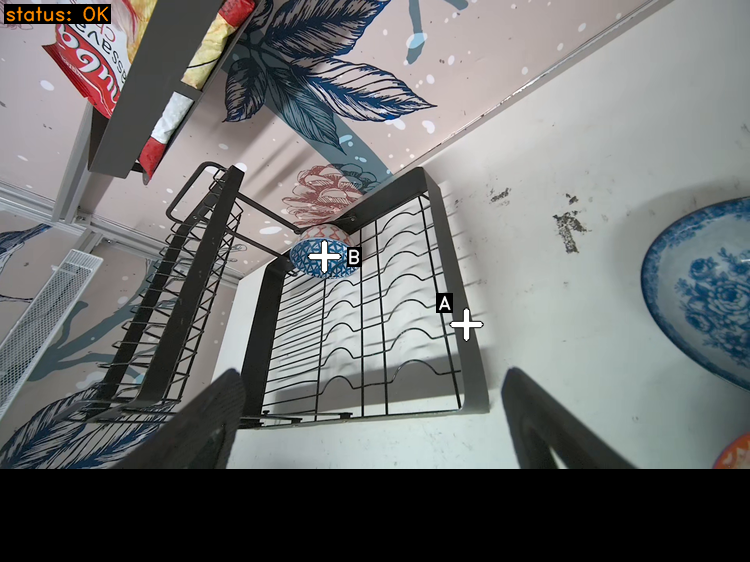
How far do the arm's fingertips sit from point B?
14.3 in.
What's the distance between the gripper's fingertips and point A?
I'd put it at 8.0 in.
